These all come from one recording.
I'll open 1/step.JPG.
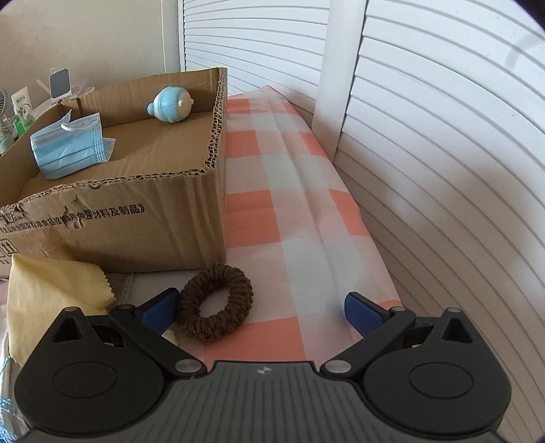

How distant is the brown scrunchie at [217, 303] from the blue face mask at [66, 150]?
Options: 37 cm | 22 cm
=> 22 cm
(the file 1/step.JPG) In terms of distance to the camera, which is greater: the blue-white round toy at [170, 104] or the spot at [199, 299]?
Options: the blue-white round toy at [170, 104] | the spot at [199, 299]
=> the blue-white round toy at [170, 104]
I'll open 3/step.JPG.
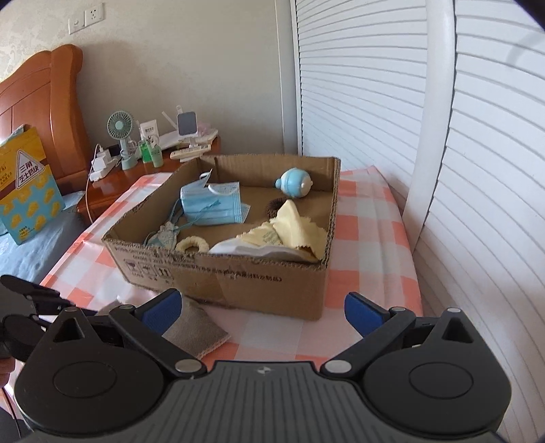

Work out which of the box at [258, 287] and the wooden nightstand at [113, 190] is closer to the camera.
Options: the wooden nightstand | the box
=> the box
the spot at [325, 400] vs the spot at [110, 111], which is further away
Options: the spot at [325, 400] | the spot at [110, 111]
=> the spot at [110, 111]
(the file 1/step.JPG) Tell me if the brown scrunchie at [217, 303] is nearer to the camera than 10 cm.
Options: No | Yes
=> No
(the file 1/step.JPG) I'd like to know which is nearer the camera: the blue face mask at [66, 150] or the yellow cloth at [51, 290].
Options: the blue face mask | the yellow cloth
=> the yellow cloth
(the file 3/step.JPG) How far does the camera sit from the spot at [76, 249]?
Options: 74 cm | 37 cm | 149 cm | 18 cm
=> 37 cm
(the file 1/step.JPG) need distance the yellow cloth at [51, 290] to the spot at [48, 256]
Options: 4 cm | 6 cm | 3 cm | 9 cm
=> 4 cm
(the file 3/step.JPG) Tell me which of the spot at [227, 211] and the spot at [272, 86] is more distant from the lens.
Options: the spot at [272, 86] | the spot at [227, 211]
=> the spot at [272, 86]
